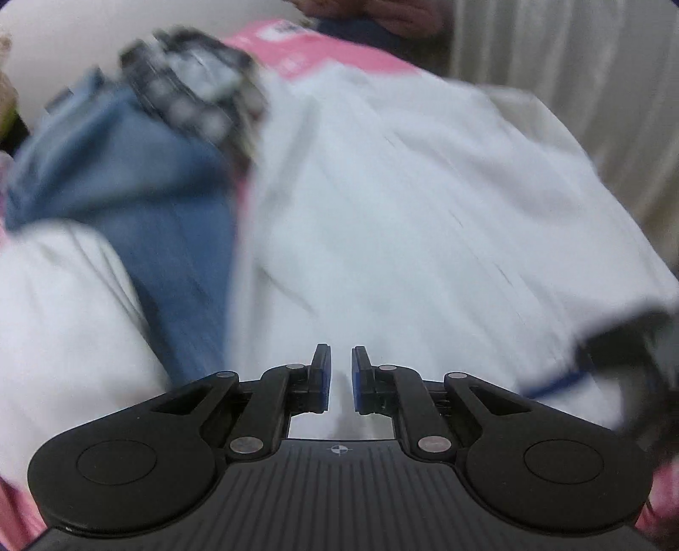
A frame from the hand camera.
Question: Camera distance of the spot at (479,390)? Round it.
Answer: It's 3 inches away.

Question: Does the camera see the spot at (453,535) from a shorter distance than the spot at (492,366)? Return a boolean.
Answer: true

Question: Based on this photo, what's the distance between the spot at (201,363) and the spot at (541,96)? Round it.
Answer: Around 49 inches, point to point.

Question: Which is nearer to the camera, would you say: the spot at (201,363) or the spot at (116,312)?
Answer: The nearer one is the spot at (116,312).

